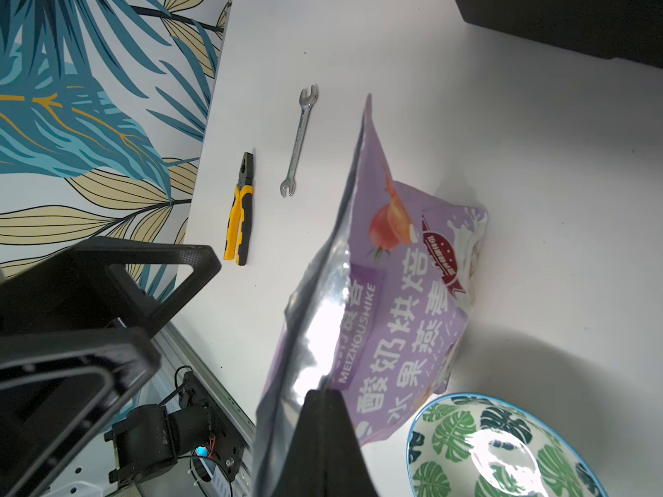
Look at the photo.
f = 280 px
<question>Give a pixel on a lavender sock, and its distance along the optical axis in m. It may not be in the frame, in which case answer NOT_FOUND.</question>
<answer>NOT_FOUND</answer>
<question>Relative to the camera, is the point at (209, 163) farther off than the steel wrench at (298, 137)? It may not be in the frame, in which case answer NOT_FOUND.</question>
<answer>yes</answer>
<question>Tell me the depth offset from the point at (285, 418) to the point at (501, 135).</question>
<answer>By about 0.155m.</answer>
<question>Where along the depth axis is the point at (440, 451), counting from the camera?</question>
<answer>Depth: 0.256m.</answer>
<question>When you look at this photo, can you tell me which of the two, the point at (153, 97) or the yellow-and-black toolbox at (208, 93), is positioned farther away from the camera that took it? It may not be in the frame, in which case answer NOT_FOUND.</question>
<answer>NOT_FOUND</answer>
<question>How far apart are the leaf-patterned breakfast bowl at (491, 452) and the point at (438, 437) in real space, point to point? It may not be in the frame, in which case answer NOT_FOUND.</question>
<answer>0.043m or so.</answer>
